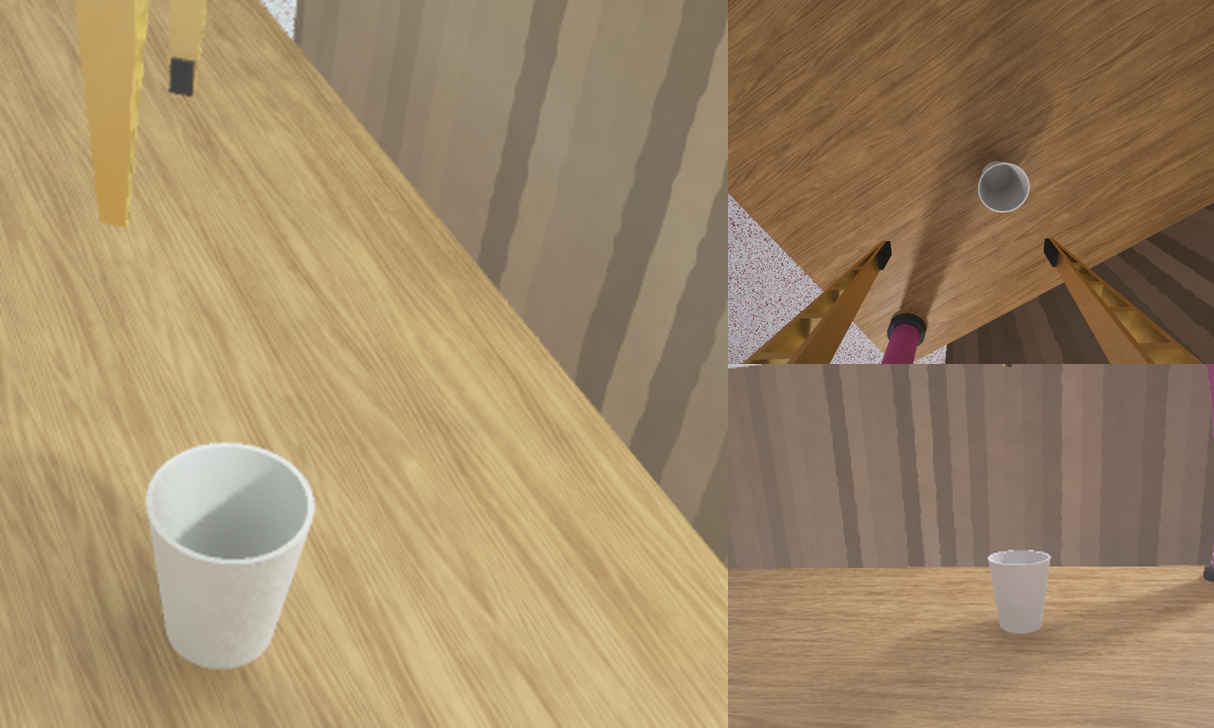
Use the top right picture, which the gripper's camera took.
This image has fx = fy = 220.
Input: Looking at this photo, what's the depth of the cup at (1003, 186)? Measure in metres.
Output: Approximately 0.456 metres.
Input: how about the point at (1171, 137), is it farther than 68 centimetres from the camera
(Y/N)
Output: N
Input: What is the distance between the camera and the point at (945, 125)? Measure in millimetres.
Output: About 431 millimetres from the camera.
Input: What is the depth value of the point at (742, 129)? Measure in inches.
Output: 16.8 inches or so.
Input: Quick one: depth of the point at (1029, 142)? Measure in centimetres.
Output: It's about 44.1 centimetres away.
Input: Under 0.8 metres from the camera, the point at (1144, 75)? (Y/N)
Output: Y
